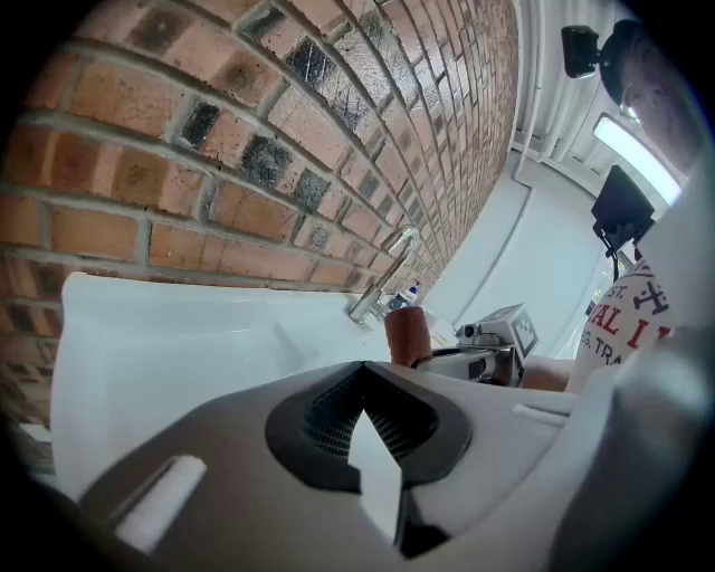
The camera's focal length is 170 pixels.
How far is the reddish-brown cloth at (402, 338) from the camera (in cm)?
19.1
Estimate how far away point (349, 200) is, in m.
0.268
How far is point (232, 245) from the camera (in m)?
0.177
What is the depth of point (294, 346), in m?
0.254
